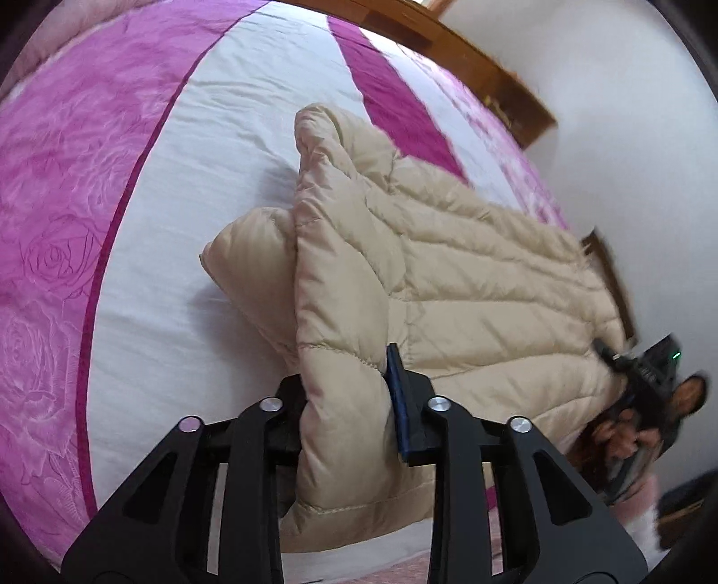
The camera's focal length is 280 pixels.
Prompt: At which pixel can you see the beige puffer jacket, and how far away, in centimetres?
Response: (426, 269), 17.5 cm

Prompt: What's the range from the camera to the point at (170, 360)? Tell me briefly.
Response: About 12.6 cm.

Prompt: Depth difference? the point at (129, 252) vs. the point at (251, 243). Tell me briefly.
Response: The point at (129, 252) is 3.2 cm farther back.

